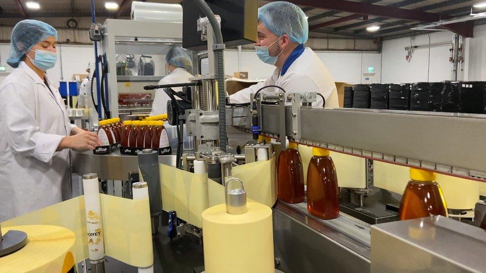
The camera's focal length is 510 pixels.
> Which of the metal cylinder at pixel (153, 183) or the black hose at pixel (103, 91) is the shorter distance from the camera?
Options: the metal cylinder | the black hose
the metal cylinder
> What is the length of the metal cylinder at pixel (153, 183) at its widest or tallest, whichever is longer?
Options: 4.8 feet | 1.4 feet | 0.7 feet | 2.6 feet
0.7 feet
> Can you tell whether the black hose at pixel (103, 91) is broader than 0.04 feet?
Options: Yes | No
Yes
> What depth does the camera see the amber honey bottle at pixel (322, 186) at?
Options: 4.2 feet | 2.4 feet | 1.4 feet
4.2 feet
